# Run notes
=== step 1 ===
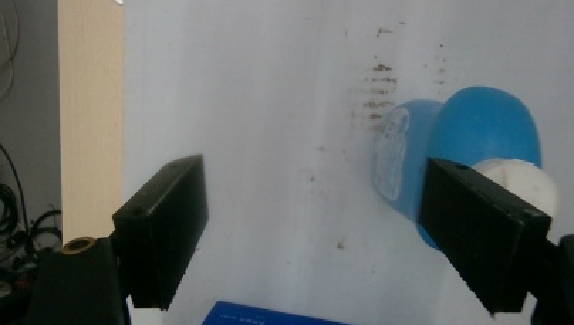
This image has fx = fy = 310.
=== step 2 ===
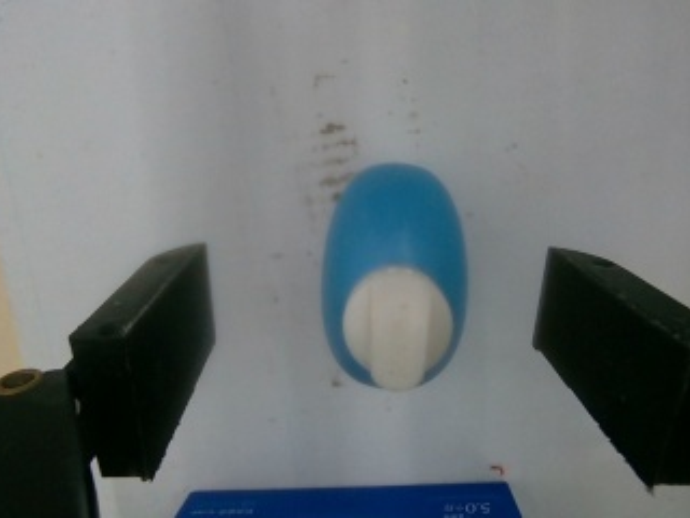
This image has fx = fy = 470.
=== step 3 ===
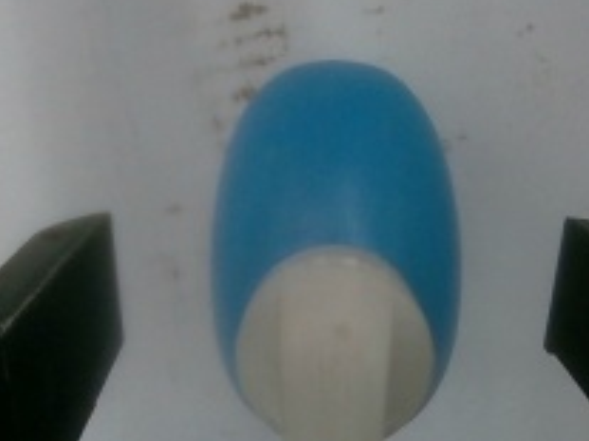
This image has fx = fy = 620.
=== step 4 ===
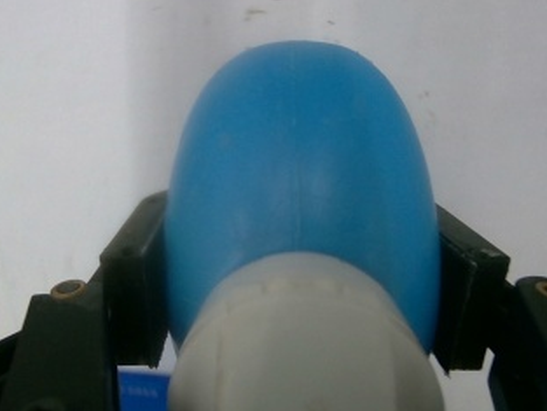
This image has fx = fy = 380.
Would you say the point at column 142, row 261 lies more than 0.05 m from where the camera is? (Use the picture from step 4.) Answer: yep
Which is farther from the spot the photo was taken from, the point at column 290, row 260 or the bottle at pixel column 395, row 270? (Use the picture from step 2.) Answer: the point at column 290, row 260
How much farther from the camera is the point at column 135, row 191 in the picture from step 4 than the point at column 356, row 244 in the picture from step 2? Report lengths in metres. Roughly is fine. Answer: 0.14 m
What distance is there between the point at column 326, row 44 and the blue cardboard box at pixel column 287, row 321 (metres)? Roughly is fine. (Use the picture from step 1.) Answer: 0.28 m
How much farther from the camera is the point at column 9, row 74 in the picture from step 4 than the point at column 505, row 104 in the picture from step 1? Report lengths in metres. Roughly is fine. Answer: 0.15 m
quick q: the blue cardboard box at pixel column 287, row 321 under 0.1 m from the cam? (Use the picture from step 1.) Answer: nope
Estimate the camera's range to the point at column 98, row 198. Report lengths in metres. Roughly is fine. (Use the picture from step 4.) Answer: 0.30 m
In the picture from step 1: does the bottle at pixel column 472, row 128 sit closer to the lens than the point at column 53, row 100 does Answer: yep
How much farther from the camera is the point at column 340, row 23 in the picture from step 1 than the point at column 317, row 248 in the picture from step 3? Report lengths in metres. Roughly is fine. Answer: 0.18 m
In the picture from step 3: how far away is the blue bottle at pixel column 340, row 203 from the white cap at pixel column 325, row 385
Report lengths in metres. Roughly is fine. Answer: 0.03 m
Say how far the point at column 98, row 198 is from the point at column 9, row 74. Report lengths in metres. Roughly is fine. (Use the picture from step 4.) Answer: 0.12 m
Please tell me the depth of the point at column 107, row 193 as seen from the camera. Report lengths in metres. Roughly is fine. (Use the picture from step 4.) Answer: 0.30 m
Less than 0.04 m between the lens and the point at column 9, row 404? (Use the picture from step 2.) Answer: nope
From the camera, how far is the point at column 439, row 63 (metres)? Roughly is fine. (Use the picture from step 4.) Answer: 0.27 m
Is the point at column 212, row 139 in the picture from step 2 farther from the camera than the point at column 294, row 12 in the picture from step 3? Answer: yep
